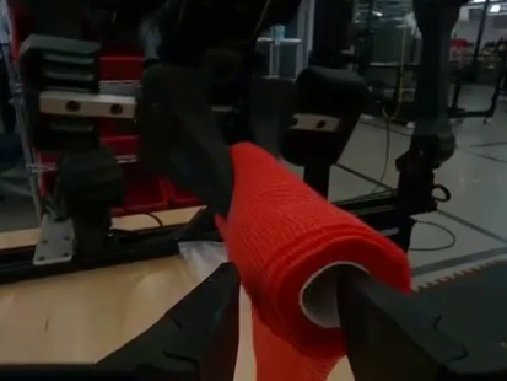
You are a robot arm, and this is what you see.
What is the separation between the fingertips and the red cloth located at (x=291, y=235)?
1.5 cm
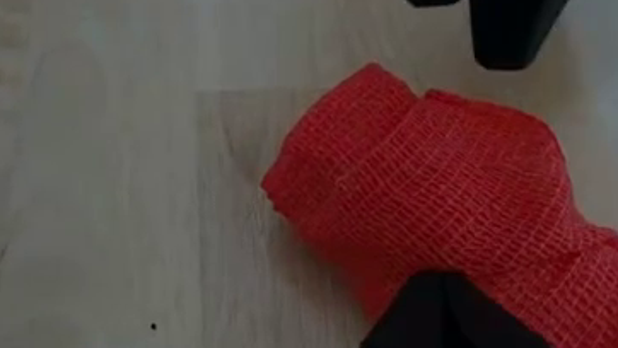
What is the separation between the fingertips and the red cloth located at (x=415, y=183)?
2.3 cm
